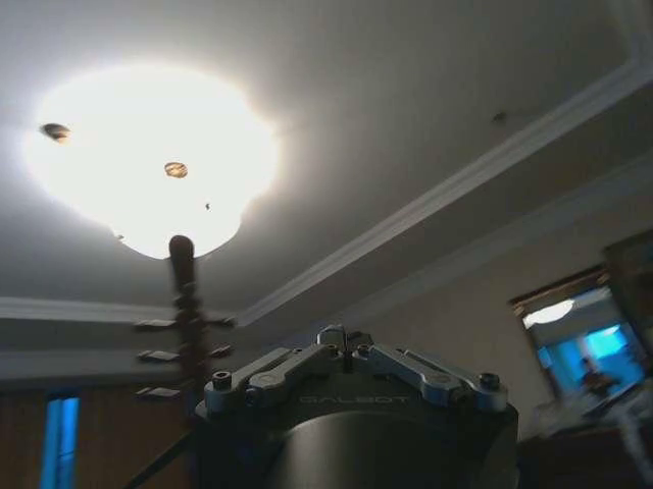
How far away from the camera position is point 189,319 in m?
1.049
